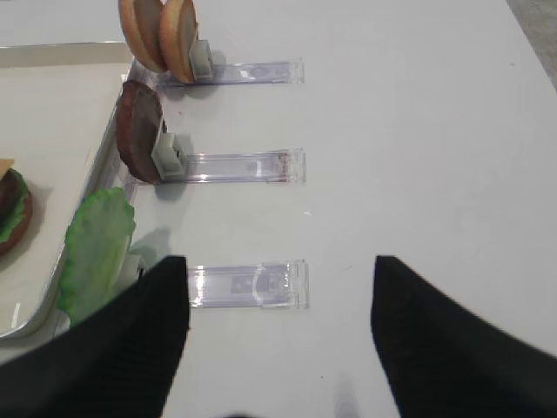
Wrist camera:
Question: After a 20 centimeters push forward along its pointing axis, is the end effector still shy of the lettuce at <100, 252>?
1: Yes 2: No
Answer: 2

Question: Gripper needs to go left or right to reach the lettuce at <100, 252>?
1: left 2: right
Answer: 1

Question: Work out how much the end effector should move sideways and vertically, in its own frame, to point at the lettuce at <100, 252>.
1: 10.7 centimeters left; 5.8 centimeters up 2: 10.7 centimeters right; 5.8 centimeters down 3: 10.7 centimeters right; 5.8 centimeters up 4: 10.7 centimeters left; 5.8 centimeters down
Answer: 4

